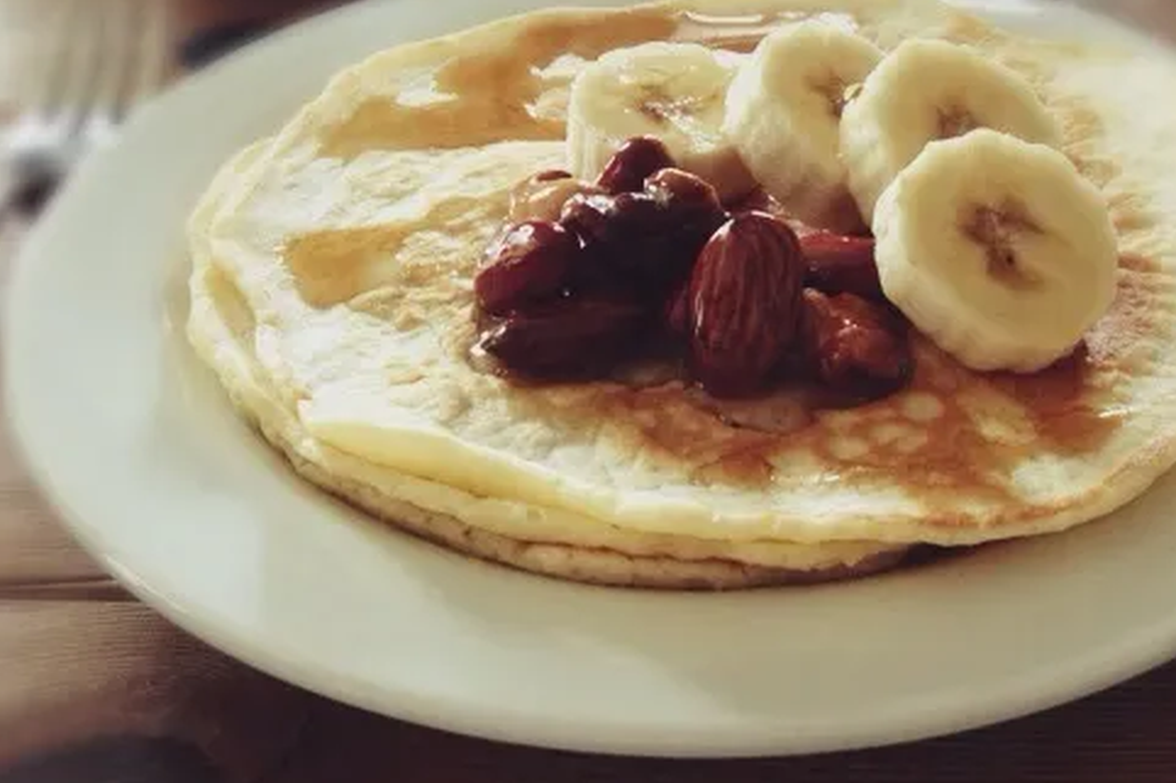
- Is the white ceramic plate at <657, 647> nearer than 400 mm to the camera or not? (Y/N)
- Y
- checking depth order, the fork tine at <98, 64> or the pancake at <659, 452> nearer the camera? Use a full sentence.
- Comparing how far the fork tine at <98, 64> and the pancake at <659, 452> are from the camera, the nearer is the pancake.
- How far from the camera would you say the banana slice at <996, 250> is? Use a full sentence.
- The distance from the camera to the banana slice at <996, 250> is 371 mm.
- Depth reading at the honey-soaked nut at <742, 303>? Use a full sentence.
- The camera's distance to the honey-soaked nut at <742, 303> comes out to 359 mm.
